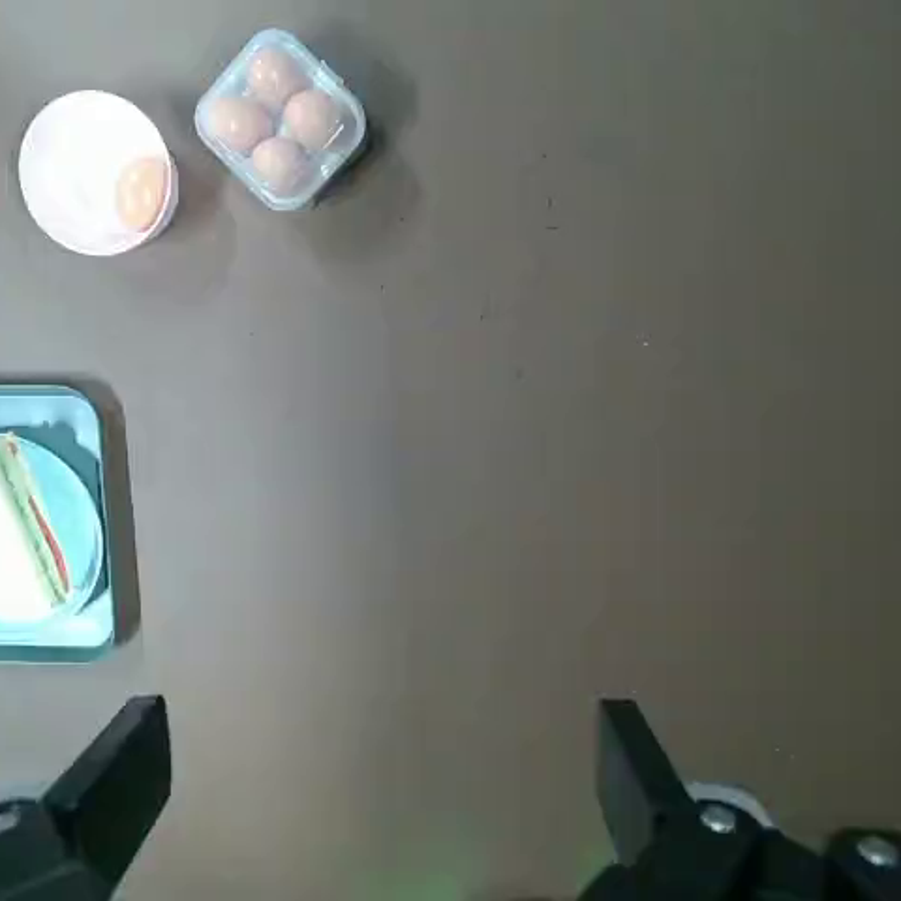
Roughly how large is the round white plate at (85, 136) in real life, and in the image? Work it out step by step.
Physical span ≈ 11.7 cm
Edges: (26, 198), (164, 146)
Span in pixels = √((164 - 26)² + (198 - 146)²) = 147 px
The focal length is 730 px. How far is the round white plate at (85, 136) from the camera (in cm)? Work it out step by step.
Depth = focal length × physical span / span in pixels = 730 × 11.7 / 147 = 58.1 cm
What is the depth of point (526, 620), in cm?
63.0
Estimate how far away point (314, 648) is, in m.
0.645
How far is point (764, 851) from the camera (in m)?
0.092
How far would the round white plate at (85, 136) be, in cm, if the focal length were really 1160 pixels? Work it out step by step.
Depth = focal length × physical span / span in pixels = 1160 × 11.7 / 147 = 92.3 cm
